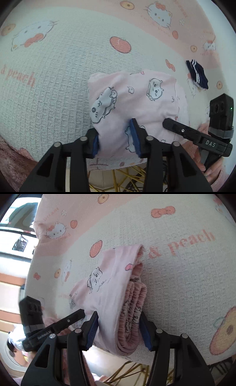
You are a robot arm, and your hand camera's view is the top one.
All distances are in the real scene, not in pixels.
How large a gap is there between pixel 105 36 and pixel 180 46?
1.470ft

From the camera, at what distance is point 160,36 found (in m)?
0.274

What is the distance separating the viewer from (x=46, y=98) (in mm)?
97

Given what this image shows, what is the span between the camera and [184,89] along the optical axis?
0.244 m

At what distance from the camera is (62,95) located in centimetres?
10.7

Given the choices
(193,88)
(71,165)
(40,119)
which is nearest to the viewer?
(71,165)

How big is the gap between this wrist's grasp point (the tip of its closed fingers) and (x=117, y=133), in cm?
3.1

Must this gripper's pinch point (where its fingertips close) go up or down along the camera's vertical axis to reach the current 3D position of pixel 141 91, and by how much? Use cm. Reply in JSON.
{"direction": "up", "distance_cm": 4.4}

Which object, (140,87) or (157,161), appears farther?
(140,87)

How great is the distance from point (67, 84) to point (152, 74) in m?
0.132

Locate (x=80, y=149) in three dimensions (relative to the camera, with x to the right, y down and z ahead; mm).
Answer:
(-30, 43, 63)

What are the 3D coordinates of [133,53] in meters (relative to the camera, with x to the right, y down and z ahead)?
(0.037, -0.098, 0.178)

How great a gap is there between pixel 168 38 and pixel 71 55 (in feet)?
1.370

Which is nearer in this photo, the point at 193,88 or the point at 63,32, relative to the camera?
the point at 63,32

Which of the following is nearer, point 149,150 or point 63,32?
point 149,150

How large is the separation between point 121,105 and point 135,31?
0.751 ft

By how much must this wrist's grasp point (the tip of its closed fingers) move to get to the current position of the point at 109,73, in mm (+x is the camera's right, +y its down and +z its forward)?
(-12, -74, 12)

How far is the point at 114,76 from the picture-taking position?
11.9cm

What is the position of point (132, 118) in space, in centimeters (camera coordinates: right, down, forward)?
(2.1, 2.6, 11.4)

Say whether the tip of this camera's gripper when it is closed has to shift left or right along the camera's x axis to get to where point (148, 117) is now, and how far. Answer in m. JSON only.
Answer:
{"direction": "right", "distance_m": 0.045}

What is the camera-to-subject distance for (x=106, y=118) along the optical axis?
0.099 metres

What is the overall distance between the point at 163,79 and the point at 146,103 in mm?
57

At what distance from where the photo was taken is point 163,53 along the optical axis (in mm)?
241

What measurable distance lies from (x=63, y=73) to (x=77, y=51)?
46 millimetres

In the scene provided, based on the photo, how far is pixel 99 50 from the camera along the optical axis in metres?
0.146

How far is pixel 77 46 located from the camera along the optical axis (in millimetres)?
130

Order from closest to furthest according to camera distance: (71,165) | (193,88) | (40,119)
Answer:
(71,165) → (40,119) → (193,88)
